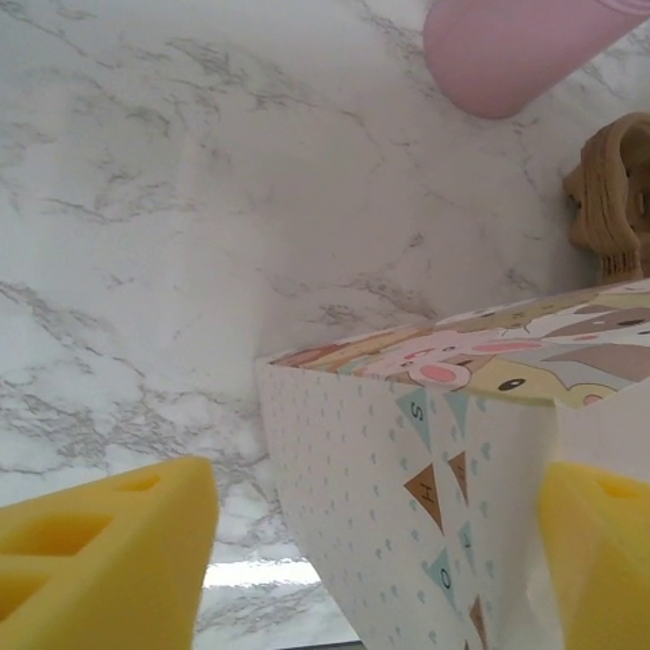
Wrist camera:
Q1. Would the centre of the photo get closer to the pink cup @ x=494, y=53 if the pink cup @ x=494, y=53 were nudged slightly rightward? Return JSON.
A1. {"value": "no"}

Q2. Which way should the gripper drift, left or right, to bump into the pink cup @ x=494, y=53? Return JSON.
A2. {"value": "right"}

